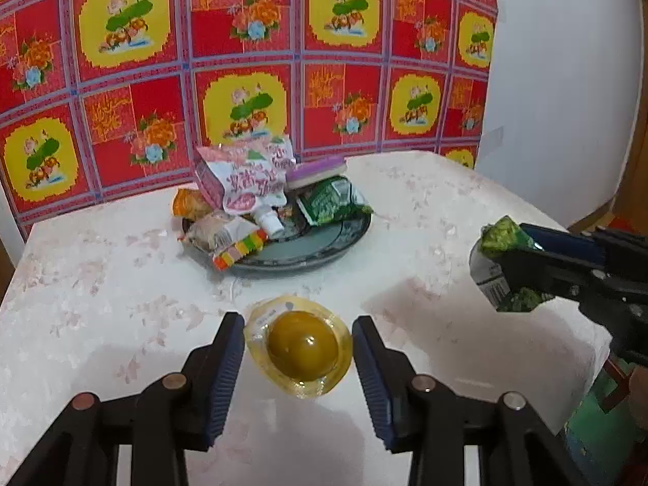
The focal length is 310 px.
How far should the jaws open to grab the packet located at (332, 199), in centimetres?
3.9
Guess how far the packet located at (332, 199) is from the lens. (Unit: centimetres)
27.3
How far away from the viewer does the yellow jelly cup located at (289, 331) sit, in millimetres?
108
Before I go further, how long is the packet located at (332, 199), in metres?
0.056
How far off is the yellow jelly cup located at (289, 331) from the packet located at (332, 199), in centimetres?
18.2
